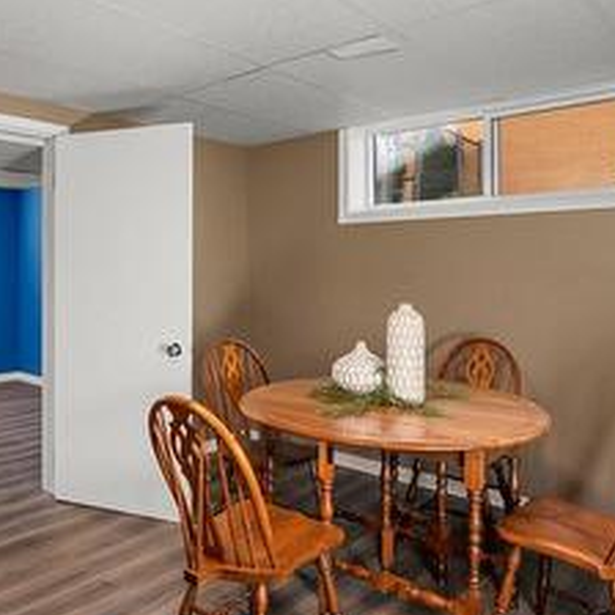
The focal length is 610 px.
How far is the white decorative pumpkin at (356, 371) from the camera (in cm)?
249.0
